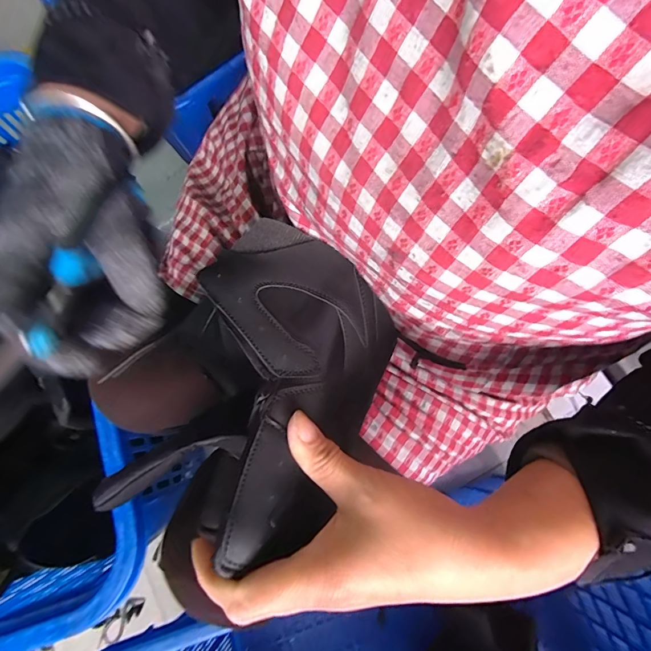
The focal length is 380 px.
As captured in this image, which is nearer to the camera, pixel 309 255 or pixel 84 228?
pixel 84 228

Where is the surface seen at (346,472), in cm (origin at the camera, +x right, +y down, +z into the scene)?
(1.2, 8.0, 20.9)

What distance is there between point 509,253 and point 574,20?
0.07m

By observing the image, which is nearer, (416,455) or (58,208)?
(58,208)

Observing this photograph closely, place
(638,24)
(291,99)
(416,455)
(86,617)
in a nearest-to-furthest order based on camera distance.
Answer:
(638,24), (291,99), (416,455), (86,617)

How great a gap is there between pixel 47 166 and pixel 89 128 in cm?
3.4

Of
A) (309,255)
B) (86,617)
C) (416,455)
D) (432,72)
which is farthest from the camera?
(86,617)

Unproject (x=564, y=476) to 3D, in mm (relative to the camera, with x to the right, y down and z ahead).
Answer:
(138, 87, 221)

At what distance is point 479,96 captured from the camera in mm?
127

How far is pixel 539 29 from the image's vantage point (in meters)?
0.11

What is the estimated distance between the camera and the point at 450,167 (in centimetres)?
14.8

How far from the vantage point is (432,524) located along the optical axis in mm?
186

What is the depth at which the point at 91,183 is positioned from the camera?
209mm

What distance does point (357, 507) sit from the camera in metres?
0.20

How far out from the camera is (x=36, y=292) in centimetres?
18.9

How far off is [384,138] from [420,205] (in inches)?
1.32

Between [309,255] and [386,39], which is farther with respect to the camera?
[309,255]

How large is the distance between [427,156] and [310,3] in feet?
0.27

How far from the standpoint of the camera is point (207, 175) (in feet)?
1.51

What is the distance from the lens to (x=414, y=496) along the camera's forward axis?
0.20m

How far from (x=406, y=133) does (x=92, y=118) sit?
0.19m

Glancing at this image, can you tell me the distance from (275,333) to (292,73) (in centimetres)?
14.1

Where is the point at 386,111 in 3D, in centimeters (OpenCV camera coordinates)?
(2.5, -8.9, 16.1)
